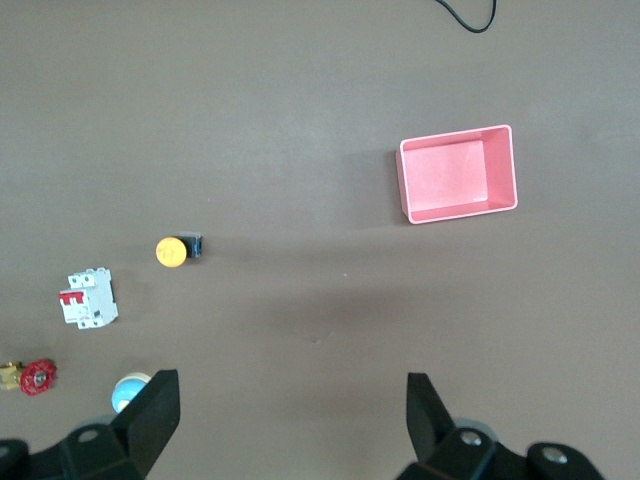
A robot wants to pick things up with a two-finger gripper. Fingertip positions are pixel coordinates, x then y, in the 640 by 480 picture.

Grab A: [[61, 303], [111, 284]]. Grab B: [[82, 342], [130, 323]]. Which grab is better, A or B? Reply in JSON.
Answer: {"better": "A", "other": "misses"}

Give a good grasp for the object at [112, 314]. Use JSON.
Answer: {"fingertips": [[76, 270], [91, 330]]}

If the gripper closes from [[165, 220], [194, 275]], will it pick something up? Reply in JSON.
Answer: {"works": true}

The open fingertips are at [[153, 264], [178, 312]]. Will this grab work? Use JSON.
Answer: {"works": false, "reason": "misses"}

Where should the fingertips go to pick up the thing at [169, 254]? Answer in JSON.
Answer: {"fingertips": [[169, 229], [188, 268]]}

